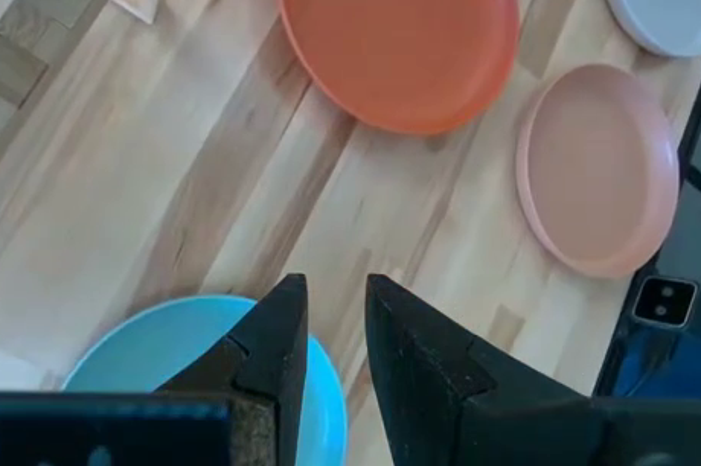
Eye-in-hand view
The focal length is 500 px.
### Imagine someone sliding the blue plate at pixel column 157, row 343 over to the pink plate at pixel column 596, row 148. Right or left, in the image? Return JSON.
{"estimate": "right"}

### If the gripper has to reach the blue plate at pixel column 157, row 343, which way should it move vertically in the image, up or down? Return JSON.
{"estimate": "down"}

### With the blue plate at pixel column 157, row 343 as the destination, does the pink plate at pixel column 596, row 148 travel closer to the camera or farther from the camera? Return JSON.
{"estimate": "closer"}

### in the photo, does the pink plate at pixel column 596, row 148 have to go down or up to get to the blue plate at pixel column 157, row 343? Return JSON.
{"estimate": "down"}

